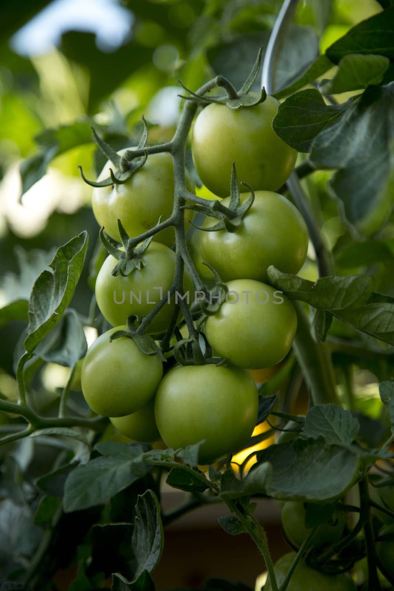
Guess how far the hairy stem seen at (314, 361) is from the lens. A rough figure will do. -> approx. 0.53 meters
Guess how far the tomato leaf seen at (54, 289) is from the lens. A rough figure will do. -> approx. 0.43 meters
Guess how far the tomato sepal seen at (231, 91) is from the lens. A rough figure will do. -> approx. 0.41 meters
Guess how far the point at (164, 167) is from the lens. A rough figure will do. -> approx. 0.42 meters
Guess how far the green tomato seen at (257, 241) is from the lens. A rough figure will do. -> approx. 0.38 meters
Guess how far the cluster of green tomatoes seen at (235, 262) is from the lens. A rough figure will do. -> approx. 0.39 meters
